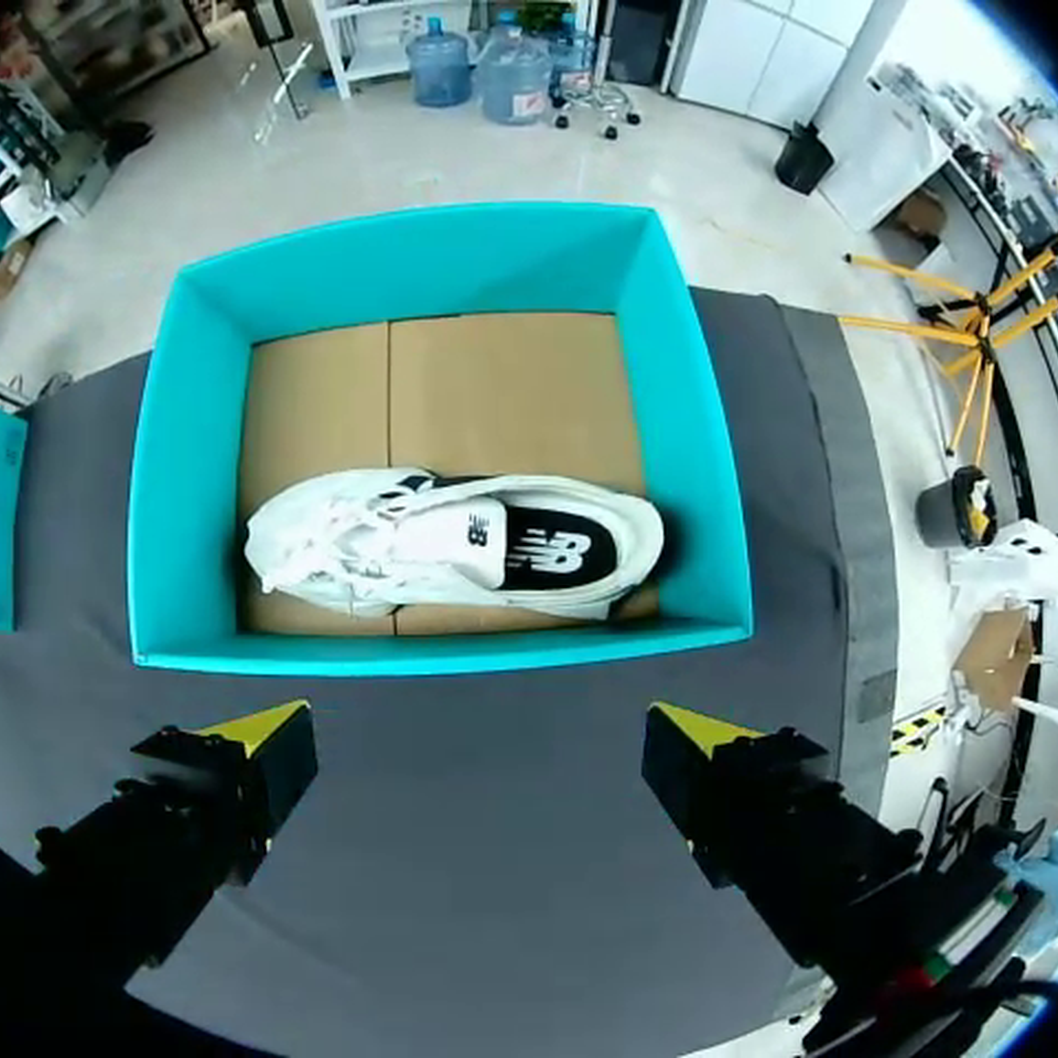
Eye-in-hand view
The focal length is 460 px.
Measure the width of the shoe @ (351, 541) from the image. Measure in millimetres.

About 73 mm, judging by the image.

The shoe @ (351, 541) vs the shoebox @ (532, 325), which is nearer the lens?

Looks like the shoe.

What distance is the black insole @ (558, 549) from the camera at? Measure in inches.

Looks like 12.3 in.

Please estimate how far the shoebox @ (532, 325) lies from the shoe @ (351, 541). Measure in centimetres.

Just about 25.4 cm.

